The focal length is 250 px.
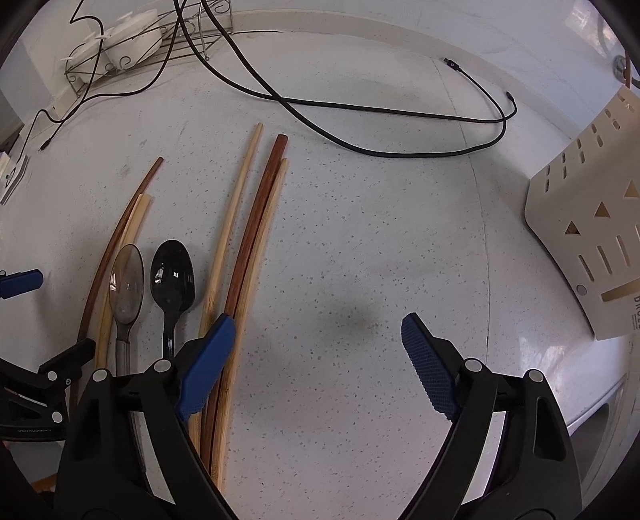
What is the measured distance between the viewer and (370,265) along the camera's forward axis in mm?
142

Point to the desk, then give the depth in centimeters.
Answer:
[360,248], 14.5 centimeters

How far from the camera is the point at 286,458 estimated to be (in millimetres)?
103

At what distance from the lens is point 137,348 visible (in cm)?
11.5

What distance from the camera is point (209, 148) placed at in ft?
0.538

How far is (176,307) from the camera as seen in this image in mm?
118

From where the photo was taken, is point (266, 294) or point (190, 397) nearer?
point (190, 397)

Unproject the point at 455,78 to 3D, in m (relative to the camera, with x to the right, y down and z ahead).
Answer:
(0.186, -0.236, 0.231)

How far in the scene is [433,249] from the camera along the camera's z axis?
148 millimetres

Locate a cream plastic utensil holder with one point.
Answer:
(592, 240)

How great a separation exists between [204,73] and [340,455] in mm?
363

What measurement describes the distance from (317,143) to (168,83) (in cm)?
21.3

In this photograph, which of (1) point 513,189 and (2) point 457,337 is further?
(1) point 513,189

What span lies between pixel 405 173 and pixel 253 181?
0.351ft

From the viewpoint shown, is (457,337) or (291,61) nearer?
(457,337)

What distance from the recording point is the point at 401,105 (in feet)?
0.634

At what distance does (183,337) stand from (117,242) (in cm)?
9.0

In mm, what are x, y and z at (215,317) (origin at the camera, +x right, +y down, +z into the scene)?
(-57, 36, 126)

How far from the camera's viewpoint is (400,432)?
0.363ft
